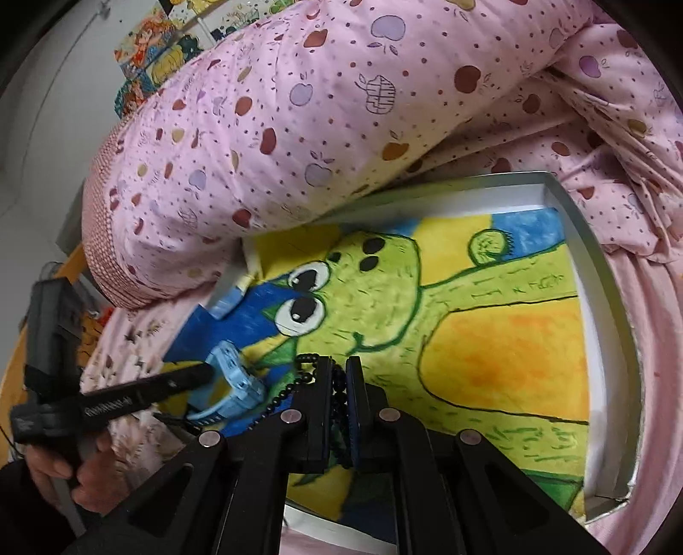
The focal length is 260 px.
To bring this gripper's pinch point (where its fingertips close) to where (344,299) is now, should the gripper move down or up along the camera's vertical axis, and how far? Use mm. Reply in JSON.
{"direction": "up", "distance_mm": 35}

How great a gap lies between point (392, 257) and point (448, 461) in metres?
0.182

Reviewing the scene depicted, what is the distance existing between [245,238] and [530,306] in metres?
0.275

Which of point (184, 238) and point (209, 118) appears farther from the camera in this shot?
point (184, 238)

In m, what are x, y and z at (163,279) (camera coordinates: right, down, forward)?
(-0.223, -0.024, 0.285)

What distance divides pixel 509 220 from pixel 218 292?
0.304m

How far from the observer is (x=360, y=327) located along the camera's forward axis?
0.197 metres

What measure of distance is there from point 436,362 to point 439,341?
0.015m

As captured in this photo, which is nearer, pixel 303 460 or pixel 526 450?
pixel 303 460

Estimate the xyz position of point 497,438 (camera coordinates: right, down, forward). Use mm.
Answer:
(86, 75, 107)

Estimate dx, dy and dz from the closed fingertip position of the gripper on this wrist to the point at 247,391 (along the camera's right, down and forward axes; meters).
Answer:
(-0.064, 0.029, 0.040)

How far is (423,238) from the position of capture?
8.55 inches

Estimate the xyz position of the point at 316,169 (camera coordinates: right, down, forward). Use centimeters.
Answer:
(-1.3, -8.3, 15.6)

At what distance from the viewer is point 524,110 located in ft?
0.441

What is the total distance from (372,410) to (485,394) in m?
0.086

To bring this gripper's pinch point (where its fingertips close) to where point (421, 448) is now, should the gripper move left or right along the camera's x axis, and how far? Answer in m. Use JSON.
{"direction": "right", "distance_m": 0.023}

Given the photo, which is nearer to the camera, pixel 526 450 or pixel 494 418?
pixel 526 450

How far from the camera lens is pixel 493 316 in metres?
0.151

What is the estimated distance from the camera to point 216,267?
30.9 cm

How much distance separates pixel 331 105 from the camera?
121mm

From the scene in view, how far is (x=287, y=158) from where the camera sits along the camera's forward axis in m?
0.153

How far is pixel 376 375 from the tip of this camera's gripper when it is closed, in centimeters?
4.8

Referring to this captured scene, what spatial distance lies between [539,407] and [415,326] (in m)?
0.101

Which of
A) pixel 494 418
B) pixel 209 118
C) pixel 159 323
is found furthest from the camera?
pixel 159 323

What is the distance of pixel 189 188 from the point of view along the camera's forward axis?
0.617 ft

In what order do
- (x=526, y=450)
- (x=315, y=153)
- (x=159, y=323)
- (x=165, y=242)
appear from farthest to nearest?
1. (x=159, y=323)
2. (x=165, y=242)
3. (x=315, y=153)
4. (x=526, y=450)

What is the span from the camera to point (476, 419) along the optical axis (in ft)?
0.394
